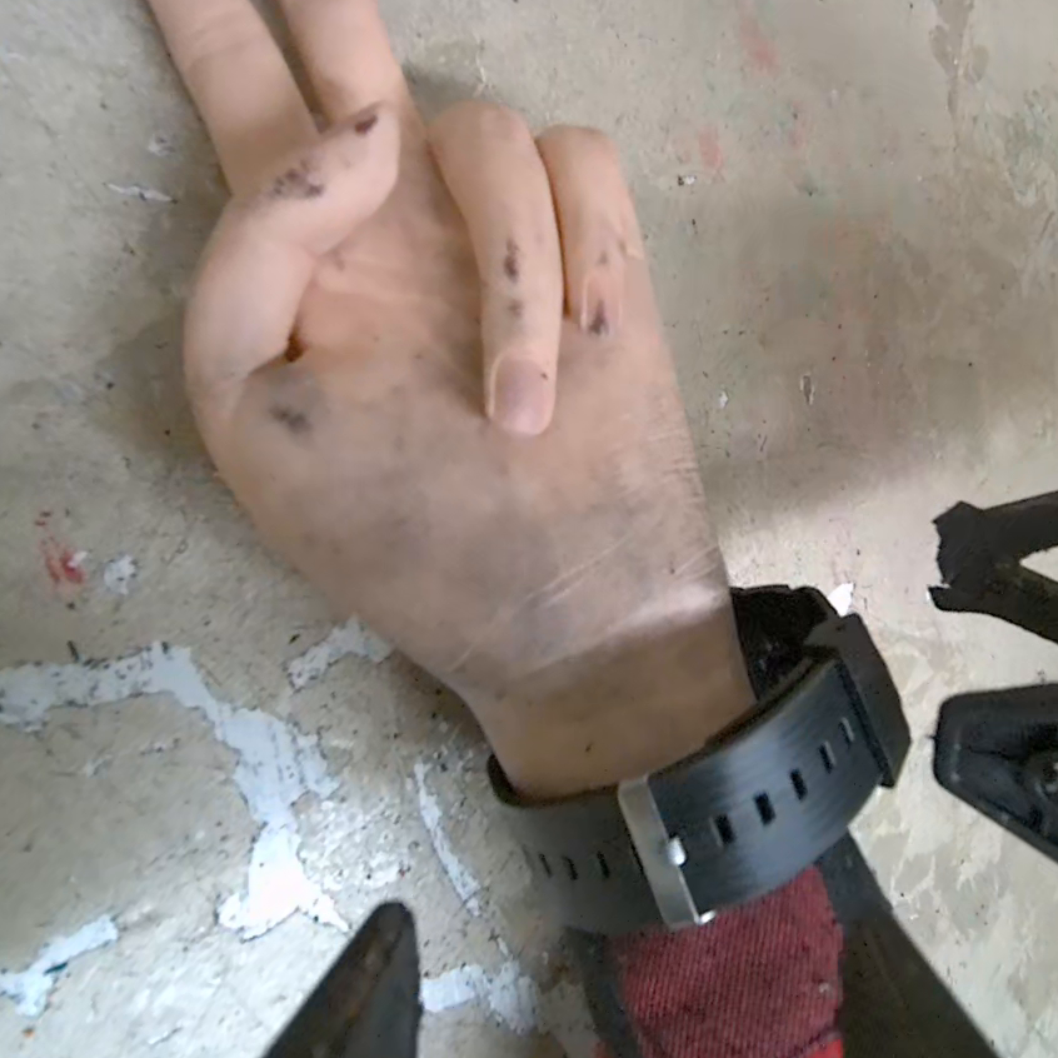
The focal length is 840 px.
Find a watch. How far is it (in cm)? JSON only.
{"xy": [652, 851], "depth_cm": 12.8}
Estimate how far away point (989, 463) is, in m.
0.33
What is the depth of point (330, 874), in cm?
16.0
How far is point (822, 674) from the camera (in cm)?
14.3
